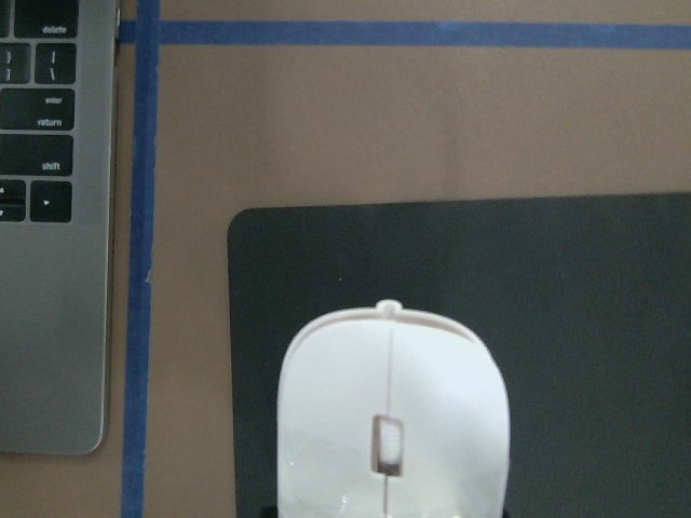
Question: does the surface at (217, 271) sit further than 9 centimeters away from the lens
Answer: Yes

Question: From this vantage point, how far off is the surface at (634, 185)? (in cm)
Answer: 20.5 centimeters

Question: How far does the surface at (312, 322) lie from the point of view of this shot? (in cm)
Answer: 21.4 centimeters

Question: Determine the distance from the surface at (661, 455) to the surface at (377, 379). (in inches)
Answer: 5.8 inches

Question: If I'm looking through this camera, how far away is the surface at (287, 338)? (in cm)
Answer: 20.9 centimeters

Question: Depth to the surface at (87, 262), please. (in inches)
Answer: 8.0 inches

